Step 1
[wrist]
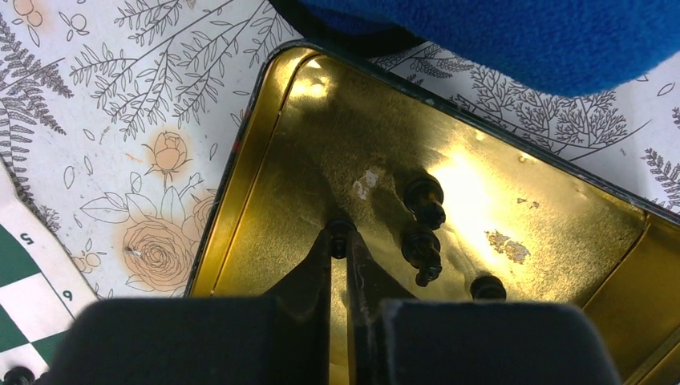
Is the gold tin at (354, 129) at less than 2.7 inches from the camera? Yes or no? no
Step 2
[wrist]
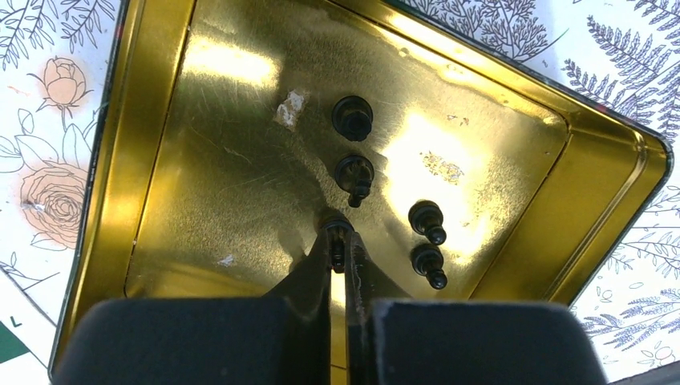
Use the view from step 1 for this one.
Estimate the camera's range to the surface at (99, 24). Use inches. 5.8
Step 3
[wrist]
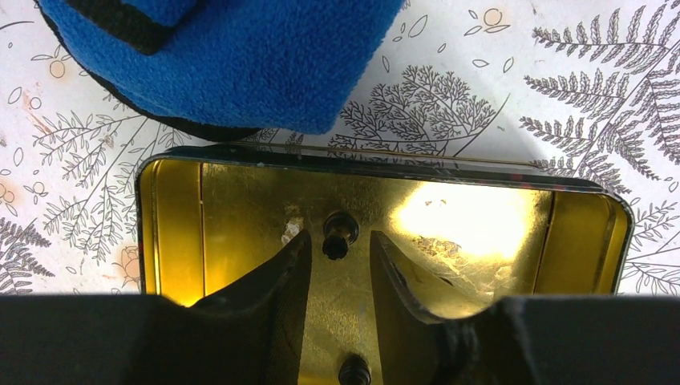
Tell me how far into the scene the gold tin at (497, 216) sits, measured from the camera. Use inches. 6.5
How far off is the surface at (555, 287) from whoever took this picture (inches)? 6.0
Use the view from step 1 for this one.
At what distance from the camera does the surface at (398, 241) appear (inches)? 6.5
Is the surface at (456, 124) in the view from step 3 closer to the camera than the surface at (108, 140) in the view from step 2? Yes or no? no
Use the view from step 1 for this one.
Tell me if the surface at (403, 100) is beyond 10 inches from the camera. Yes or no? no
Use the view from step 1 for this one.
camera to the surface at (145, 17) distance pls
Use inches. 5.8
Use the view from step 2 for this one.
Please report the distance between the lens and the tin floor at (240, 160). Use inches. 6.1
